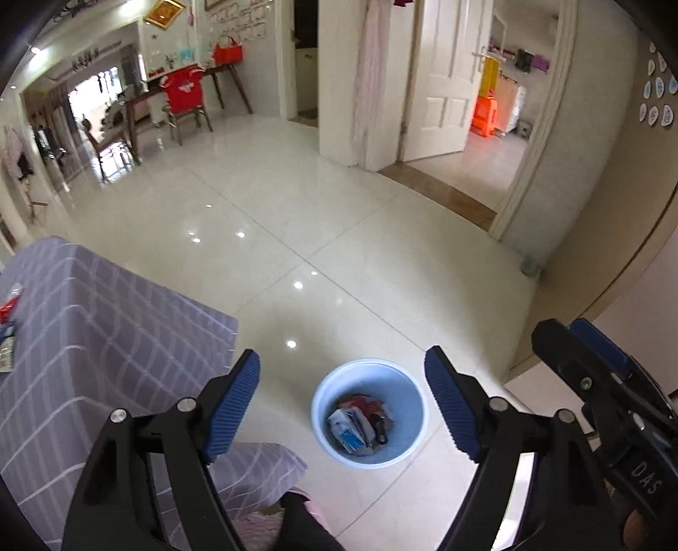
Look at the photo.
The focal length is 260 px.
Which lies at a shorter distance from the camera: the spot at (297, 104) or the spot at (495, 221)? The spot at (495, 221)
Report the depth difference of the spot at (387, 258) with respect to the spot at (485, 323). Roughly 186 mm
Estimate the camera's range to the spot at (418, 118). Roughly 1392 mm
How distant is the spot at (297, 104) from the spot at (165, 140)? Roughly 1618 mm
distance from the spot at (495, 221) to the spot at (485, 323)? Roughly 566 mm
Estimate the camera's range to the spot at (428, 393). Roughly 738 mm
